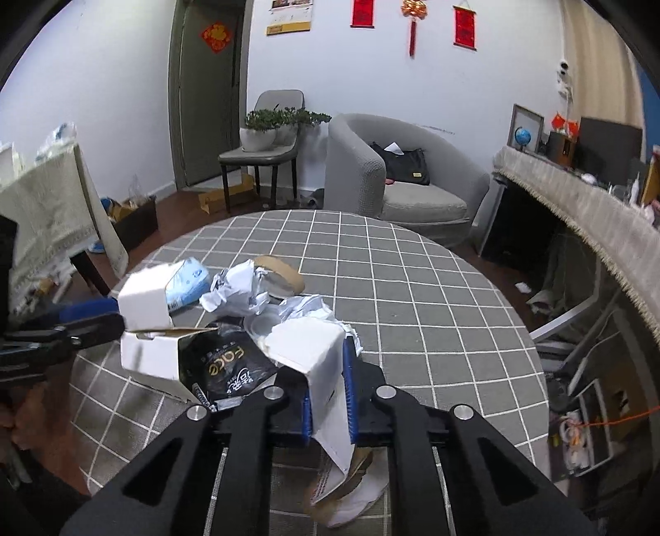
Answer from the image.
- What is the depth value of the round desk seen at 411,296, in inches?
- 10 in.
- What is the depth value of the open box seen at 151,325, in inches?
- 5 in.
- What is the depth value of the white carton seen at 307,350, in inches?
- 4 in.
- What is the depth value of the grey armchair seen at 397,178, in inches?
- 47 in.
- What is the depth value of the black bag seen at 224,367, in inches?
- 6 in.
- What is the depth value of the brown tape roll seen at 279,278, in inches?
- 9 in.
